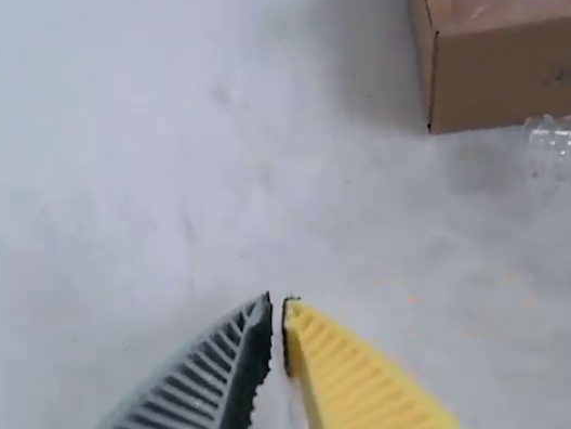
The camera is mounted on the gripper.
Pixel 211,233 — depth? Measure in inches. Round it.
Around 7 in.
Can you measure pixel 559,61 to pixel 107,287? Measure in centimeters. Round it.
18 cm or so.
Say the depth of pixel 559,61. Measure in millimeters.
Roughly 148 mm.
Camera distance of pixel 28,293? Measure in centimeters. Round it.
It's roughly 20 cm from the lens.
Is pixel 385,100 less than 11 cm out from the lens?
no
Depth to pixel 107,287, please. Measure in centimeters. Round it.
Roughly 19 cm from the viewpoint.
